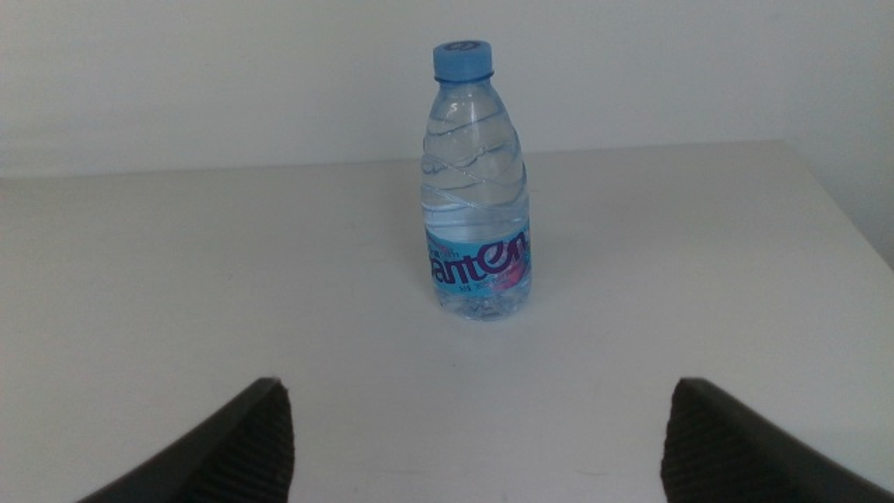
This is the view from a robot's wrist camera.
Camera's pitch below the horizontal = 31°
